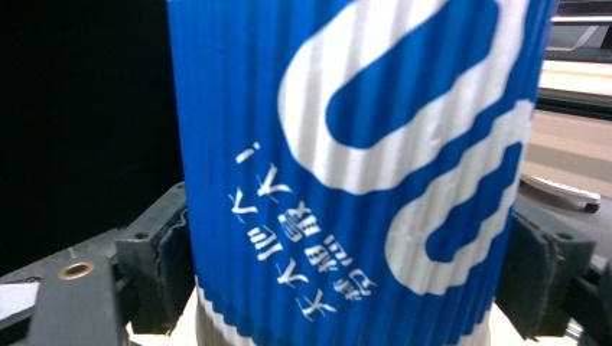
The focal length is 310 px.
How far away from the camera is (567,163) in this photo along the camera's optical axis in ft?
3.772

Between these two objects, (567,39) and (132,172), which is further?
(567,39)

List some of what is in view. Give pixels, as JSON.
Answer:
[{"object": "blue cup", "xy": [361, 166]}]

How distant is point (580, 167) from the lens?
1.126m

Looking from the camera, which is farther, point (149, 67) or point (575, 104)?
point (149, 67)

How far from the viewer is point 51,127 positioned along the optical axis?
3.092 ft

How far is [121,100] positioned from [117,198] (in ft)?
1.235

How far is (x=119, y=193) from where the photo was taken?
46.52 inches

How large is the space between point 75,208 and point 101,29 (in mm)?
607

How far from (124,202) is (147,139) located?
0.267 m

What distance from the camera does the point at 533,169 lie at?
123.3 cm

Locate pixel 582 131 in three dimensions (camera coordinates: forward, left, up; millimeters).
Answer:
(1095, -979, 148)

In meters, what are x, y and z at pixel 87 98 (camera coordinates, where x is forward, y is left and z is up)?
(0.986, 0.690, 0.239)

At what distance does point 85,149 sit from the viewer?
1.037 meters

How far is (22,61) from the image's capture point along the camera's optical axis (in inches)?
33.12

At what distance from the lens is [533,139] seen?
1204mm

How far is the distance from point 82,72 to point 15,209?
1.542 ft

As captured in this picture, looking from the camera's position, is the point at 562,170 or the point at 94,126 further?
the point at 562,170
